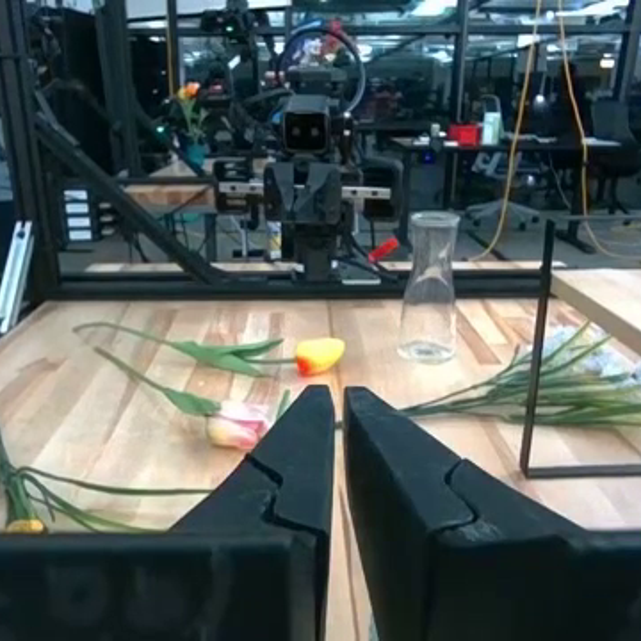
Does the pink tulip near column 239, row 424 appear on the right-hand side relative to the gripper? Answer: Nope.
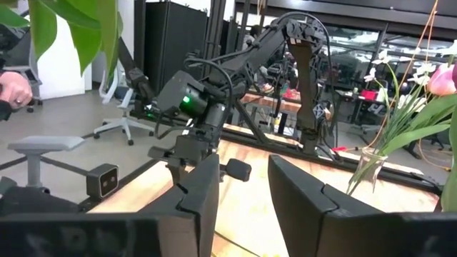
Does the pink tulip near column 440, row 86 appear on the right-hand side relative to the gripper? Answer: Yep.
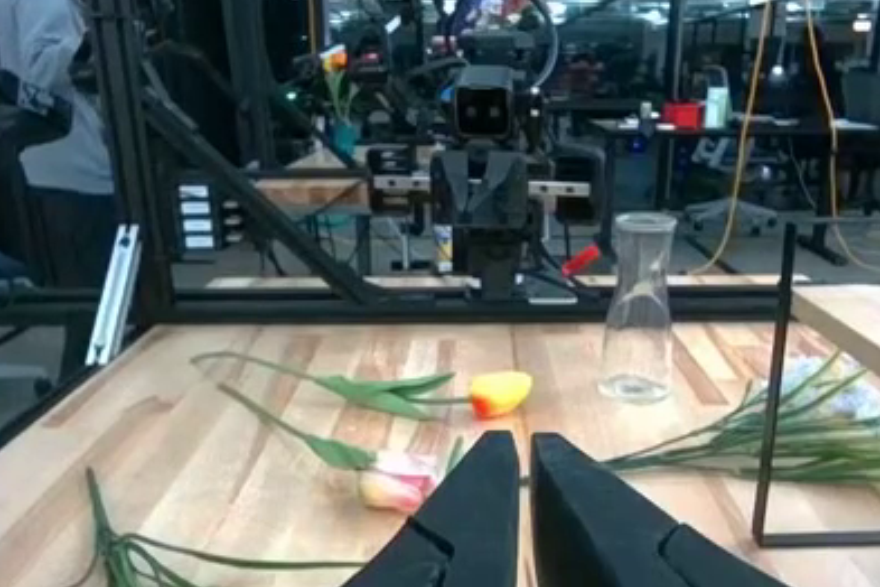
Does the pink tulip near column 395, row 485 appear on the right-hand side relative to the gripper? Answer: Nope.
